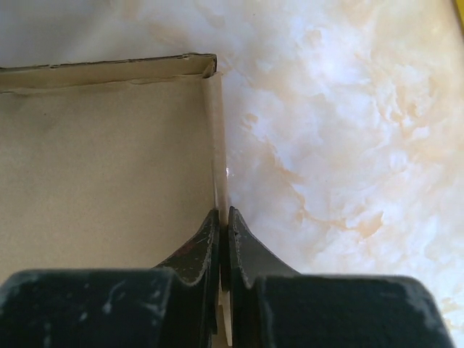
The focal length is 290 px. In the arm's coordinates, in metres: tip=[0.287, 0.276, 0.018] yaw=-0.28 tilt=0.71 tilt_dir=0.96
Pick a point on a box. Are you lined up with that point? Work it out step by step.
Box: pixel (113, 157)
Going straight down, the gripper lands at: (222, 212)
Error right in the picture ≈ -0.053 m
Error up in the picture ≈ 0.031 m
Picture right, in the arm's axes = (cos(yaw), sin(yaw)) = (cos(-0.28), sin(-0.28)) = (0.961, -0.276)
Picture up, in the arm's axes = (-sin(yaw), cos(yaw)) = (0.276, 0.961)
Move = error right × picture right + error up × picture up = -0.053 × (0.961, -0.276) + 0.031 × (0.276, 0.961) = (-0.042, 0.044) m
New position = tip + move = (0.287, 0.276) + (-0.042, 0.044) = (0.245, 0.320) m
Length of the move = √((-0.042)² + 0.044²) = 0.061 m
Lined up (within 0.02 m)? 0.061 ≥ 0.02, so no
